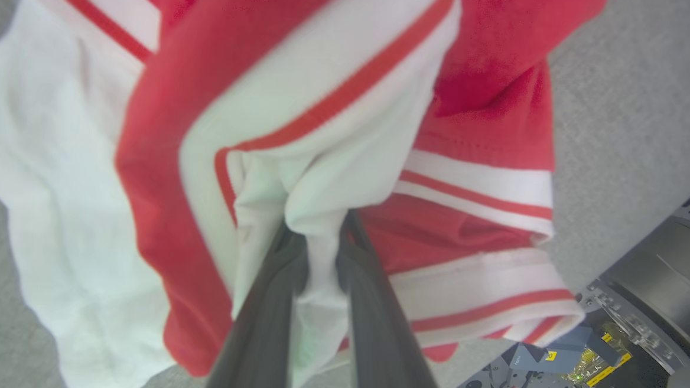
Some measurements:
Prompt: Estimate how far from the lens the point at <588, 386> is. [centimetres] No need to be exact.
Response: 47cm

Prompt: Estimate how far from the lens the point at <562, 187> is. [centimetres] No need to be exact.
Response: 11cm

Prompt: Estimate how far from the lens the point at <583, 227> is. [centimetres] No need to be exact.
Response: 12cm

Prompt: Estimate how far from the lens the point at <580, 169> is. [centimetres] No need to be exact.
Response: 11cm

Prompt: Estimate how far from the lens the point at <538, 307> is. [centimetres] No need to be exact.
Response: 10cm

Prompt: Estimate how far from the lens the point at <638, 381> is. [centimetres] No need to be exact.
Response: 45cm

